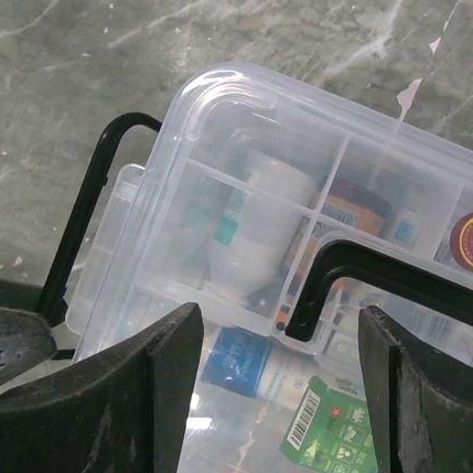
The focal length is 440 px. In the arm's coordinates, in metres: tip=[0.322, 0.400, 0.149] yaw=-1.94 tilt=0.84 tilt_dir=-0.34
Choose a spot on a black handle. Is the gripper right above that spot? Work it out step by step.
Black handle: pixel (340, 258)
Where the gripper would land: (287, 308)
Error right in the image ≈ 0.018 m
Error up in the image ≈ 0.018 m
Image right, in the arm's axes = (cos(yaw), sin(yaw)) = (cos(-1.94), sin(-1.94)) = (-0.361, -0.933)
Image up, in the arm's axes = (-sin(yaw), cos(yaw)) = (0.933, -0.361)
Move = error right · image right + error up · image up = 0.018 · (-0.361, -0.933) + 0.018 · (0.933, -0.361) = (0.010, -0.023) m
Goal = tip + move = (0.322, 0.400) + (0.010, -0.023) = (0.332, 0.377) m
Distance to move = √(0.010² + (-0.023)²) = 0.025 m
Lined up (within 0.02 m)? 0.025 ≥ 0.02, so no
